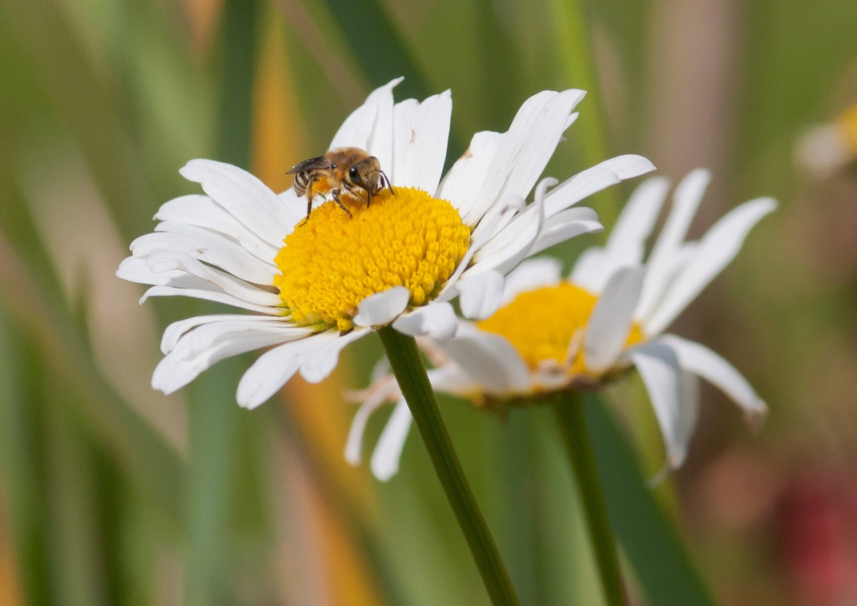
The yellow disc floret at (368, 253) and pixel (445, 257) sit about 0.006 meters from each other.
The distance from the camera to the white daisy petal at (210, 352) is 0.090 meters.
Looking through the camera, the bee at (340, 176) is about 0.107 meters away.
From the viewpoint of this photo, the daisy flower at (365, 246) is 0.100 meters away.
The real-world distance between pixel (436, 259) and the white daisy petal at (210, 352) is approximately 0.019 meters.
The camera sees the yellow disc floret at (368, 253) at a depth of 0.099 meters.
